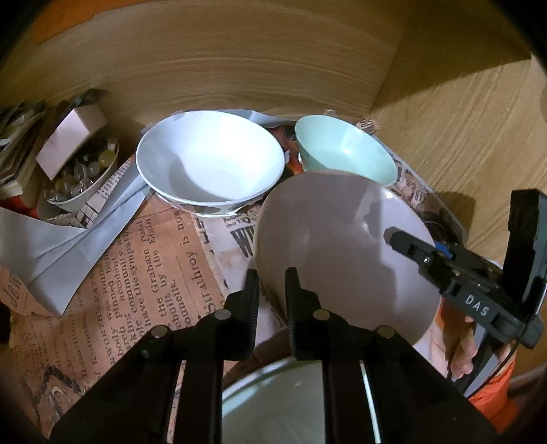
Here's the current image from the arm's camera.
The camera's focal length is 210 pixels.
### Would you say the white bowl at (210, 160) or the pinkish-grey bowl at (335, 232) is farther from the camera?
white bowl

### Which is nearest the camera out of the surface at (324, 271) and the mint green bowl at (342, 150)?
surface at (324, 271)

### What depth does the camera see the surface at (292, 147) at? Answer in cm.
30.0

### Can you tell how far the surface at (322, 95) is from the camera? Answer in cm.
28.1

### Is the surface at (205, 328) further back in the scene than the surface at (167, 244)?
No.

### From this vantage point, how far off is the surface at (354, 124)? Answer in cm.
34.6

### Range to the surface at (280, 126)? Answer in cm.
30.8

